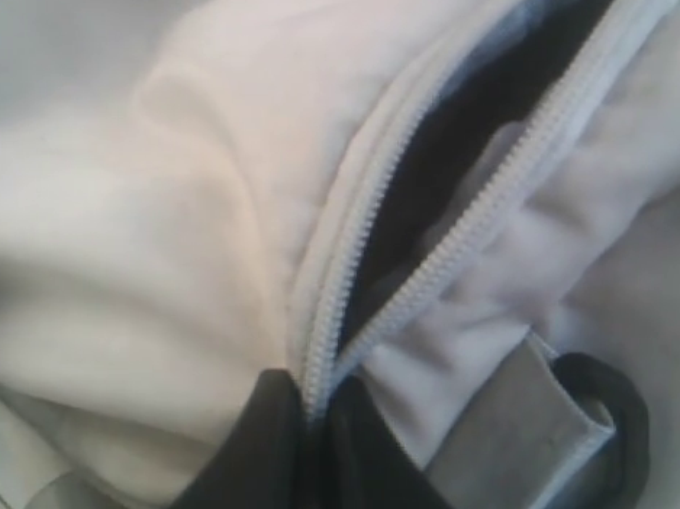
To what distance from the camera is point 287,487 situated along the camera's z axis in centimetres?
8.6

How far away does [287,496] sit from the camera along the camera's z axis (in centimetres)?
8.5

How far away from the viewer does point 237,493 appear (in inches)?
3.15

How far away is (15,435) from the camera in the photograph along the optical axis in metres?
0.381

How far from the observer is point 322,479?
0.103 metres

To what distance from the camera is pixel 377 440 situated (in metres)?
0.094

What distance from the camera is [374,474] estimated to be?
86 millimetres

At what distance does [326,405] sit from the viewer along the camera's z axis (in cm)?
10.5

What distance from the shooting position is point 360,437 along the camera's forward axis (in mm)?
95
